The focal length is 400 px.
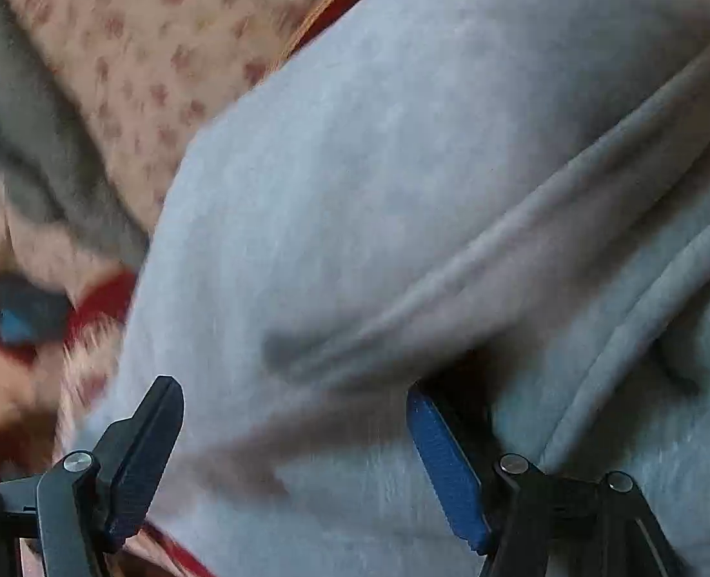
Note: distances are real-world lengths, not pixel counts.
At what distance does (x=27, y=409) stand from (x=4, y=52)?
5.201ft

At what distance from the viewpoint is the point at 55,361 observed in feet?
4.255

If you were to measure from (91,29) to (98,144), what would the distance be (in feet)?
0.651

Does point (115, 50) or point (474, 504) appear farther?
point (115, 50)

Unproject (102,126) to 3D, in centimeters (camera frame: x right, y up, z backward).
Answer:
(-36.9, 24.4, -46.5)

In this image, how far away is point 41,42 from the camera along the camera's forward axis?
0.344m

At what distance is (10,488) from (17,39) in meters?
0.622

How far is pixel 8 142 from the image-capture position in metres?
0.453

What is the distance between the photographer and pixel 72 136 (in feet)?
1.530

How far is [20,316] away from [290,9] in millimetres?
1167

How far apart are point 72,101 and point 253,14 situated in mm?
347

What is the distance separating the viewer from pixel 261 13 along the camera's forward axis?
318 millimetres

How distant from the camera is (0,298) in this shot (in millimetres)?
844

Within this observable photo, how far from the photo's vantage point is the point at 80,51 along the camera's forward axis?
0.368 metres

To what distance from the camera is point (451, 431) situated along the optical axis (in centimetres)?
9.5

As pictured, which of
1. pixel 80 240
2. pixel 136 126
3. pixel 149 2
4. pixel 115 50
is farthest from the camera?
pixel 80 240

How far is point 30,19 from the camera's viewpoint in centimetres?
31.0

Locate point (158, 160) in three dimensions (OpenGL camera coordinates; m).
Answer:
(-0.268, 0.179, -0.478)

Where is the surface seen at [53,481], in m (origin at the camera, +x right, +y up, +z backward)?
(-0.062, -0.043, -0.059)

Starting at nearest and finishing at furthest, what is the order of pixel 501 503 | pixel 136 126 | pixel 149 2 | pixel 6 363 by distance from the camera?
pixel 501 503, pixel 149 2, pixel 136 126, pixel 6 363

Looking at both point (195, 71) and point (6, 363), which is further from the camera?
point (6, 363)

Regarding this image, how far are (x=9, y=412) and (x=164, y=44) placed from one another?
68.29 inches

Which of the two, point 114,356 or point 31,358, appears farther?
point 31,358
